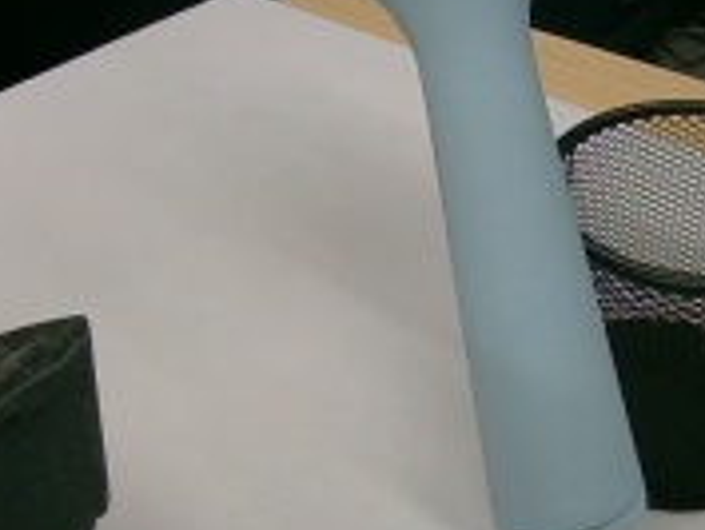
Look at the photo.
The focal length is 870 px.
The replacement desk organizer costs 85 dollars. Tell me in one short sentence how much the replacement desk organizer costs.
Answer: The replacement desk organizer costs 85 dollars.
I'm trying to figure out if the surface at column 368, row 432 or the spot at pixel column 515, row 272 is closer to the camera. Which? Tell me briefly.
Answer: The spot at pixel column 515, row 272 is nearer.
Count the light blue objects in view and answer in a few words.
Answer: One light blue object
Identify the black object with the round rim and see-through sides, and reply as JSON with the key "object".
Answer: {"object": "mesh cup"}
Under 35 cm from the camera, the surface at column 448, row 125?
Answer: Yes.
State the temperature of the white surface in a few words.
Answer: Can't tell from a photo
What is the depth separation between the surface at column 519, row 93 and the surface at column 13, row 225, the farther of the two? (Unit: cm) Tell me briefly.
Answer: The surface at column 13, row 225 is farther by 27.1 cm.
